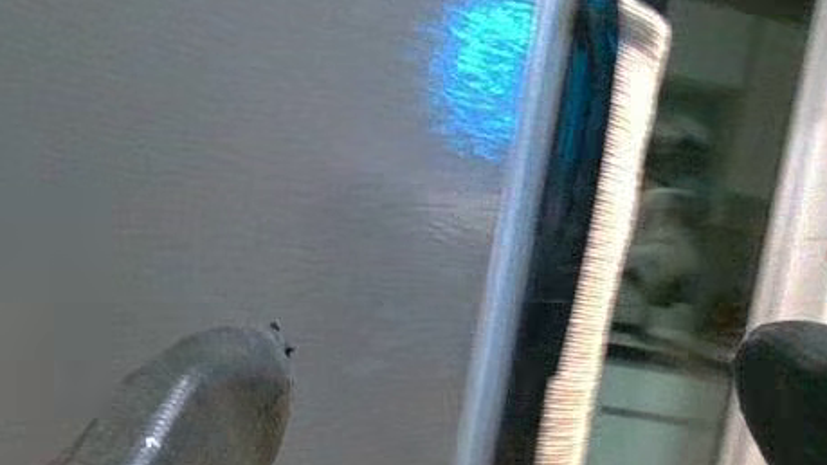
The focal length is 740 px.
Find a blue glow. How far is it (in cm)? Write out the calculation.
Position in the image: (483, 31)
Edge pixels: (431, 60), (523, 74)
Span in the image = √((523 − 431)² + (74 − 60)²) = 93 px
Actual span ≈ 3.1 cm
Distance from the camera = focal length × actual span / span in the image = 740 × 3.1 / 93 = 24.7 cm
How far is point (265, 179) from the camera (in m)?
0.238
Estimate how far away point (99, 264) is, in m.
0.234
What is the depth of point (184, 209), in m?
0.236
